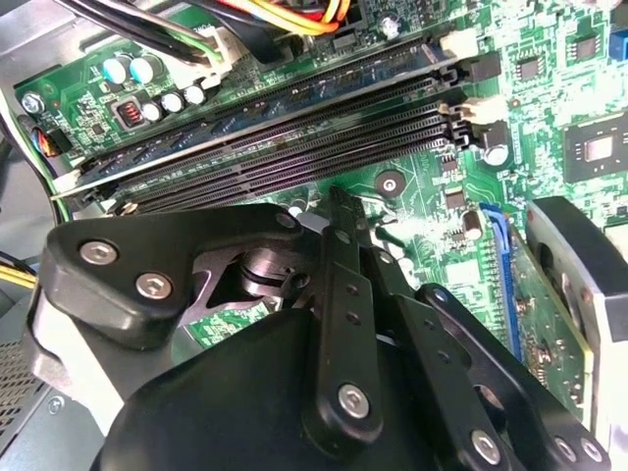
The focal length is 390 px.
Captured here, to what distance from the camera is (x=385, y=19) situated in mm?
111

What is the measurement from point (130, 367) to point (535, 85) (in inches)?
5.53

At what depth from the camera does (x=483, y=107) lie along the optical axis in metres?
0.114

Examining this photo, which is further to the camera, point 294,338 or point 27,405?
point 27,405

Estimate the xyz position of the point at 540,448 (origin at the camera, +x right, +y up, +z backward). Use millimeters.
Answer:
(46, -44, -78)

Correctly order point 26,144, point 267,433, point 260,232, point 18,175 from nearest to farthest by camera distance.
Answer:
point 267,433, point 260,232, point 26,144, point 18,175

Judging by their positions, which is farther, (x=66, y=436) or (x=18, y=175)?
(x=18, y=175)

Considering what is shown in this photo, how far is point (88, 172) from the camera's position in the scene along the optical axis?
0.144m

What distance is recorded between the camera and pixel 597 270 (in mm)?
94

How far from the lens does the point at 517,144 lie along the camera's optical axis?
0.138 m

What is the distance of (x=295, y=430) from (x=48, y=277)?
0.052 m

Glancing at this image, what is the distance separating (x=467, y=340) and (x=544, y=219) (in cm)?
4.5

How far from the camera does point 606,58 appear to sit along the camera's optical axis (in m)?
0.120

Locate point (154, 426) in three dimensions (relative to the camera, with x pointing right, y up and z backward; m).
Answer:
(-0.023, -0.027, -0.054)

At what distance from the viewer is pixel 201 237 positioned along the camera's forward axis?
9.1 cm

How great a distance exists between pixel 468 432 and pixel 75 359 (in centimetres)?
7.3

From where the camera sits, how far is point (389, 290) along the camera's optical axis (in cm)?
10.8

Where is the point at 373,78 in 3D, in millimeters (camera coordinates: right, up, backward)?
(16, 42, -105)

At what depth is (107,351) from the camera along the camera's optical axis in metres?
0.070

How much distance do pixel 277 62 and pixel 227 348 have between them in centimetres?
7.8

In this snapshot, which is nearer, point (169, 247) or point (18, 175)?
point (169, 247)

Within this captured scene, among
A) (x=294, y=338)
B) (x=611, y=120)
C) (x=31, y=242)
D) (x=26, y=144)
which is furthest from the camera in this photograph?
(x=31, y=242)

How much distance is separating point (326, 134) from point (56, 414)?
146 mm
